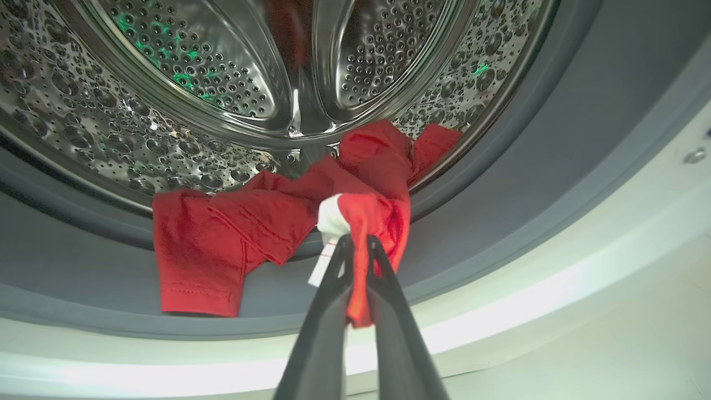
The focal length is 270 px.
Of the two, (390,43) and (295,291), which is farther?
(390,43)

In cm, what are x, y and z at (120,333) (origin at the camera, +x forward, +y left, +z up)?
(13.8, 12.2, -7.2)

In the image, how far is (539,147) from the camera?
0.407 ft

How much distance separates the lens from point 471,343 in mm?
205

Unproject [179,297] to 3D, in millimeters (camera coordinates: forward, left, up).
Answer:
(146, 94, -55)

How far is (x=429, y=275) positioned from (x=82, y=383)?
22.8 centimetres

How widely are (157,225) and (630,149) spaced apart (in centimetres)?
23.3

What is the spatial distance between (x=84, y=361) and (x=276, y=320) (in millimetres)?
129

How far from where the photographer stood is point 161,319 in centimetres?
14.2

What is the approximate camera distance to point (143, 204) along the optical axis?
0.173 m

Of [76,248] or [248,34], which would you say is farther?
[248,34]

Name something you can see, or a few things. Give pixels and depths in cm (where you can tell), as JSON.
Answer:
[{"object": "steel drum", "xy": [194, 71]}, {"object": "grey gasket", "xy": [500, 167], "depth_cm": 14.3}]

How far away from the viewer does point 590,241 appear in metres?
0.144

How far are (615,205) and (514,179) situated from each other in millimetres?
45

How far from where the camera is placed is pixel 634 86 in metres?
0.087

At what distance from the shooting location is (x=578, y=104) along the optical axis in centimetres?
10.6

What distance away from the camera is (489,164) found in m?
0.152

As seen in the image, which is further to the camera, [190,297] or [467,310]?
[467,310]
